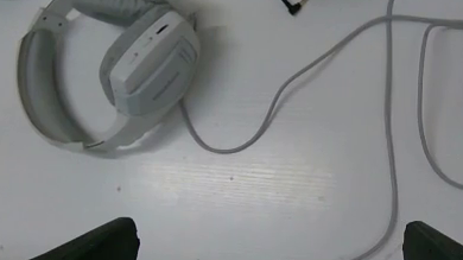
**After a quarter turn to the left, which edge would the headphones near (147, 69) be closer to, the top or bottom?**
bottom

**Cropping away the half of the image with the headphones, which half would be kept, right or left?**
right

